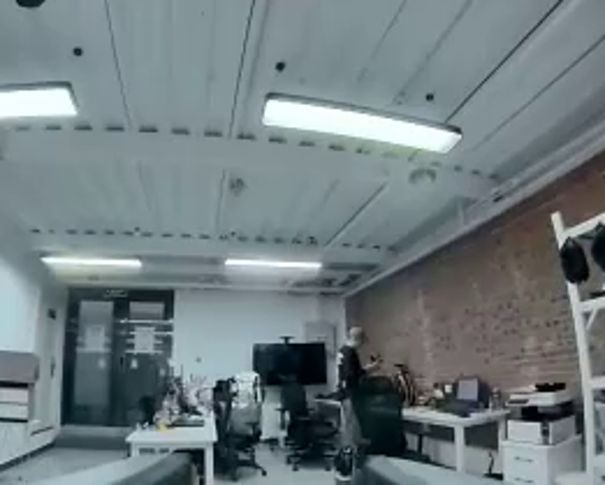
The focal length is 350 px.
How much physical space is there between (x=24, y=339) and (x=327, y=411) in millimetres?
4366

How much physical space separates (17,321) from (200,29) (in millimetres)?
3837

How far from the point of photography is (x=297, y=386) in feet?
13.98

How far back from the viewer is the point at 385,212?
12.457 feet

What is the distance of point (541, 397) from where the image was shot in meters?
1.98

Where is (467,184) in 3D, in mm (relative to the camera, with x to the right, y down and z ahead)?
(1478, -537, 3018)

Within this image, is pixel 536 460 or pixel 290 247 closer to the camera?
pixel 536 460

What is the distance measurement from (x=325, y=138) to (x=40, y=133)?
2129 mm

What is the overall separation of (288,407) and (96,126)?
12.112ft

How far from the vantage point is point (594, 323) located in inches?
79.96

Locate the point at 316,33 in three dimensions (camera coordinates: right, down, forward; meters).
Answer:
(0.087, -1.128, 1.769)

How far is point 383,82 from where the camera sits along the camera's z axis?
6.912 ft

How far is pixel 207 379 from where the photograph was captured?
4.84m

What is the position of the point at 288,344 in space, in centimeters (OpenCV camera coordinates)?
(-21.3, 162.7, 539.2)

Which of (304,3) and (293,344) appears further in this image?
(293,344)

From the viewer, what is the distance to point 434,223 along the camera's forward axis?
4.03m

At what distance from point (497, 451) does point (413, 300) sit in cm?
199.9

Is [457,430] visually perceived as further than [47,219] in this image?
No

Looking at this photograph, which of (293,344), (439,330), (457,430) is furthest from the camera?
(293,344)

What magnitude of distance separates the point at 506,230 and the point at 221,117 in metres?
2.59

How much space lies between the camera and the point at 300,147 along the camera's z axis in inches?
104.71

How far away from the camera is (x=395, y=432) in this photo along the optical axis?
2.86 m

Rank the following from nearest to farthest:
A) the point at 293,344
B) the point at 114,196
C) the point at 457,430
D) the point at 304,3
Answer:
the point at 304,3
the point at 457,430
the point at 114,196
the point at 293,344
